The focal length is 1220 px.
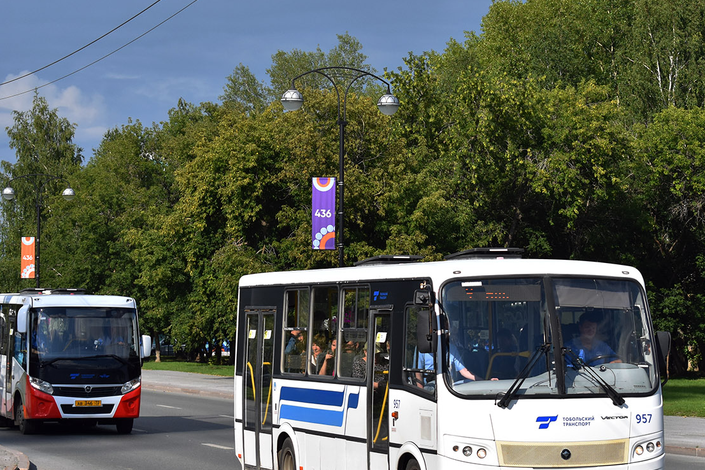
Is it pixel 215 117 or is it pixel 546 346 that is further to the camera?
pixel 215 117

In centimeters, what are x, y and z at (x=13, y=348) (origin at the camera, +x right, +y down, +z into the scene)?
(-718, 240, 2602)

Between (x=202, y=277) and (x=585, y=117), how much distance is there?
720 inches

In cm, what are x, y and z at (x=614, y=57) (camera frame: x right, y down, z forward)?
(1618, -1097, 7492)

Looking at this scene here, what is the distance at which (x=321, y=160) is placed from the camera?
47004 millimetres

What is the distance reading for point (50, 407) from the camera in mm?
25007

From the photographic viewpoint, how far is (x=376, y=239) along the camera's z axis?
161 ft

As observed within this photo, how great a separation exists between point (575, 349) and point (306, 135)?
117 feet

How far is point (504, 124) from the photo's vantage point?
167 ft

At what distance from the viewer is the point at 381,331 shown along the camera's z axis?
12743 millimetres

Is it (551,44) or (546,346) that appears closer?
(546,346)

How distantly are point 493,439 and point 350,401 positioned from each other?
252 centimetres

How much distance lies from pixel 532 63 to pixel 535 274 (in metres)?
59.7

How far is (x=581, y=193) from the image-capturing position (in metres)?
51.9

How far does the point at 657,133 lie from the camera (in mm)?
58072

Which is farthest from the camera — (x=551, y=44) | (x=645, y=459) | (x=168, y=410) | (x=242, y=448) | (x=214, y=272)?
(x=551, y=44)

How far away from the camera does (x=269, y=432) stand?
15167mm

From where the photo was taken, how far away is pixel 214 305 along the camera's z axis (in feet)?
179

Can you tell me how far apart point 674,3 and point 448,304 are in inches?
2257

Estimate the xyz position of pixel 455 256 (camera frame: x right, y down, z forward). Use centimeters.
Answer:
(113, 23, 1334)

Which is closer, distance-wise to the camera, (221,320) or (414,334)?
(414,334)

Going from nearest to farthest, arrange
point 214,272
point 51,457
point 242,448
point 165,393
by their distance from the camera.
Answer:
point 242,448 < point 51,457 < point 165,393 < point 214,272

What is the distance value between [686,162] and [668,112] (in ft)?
8.32
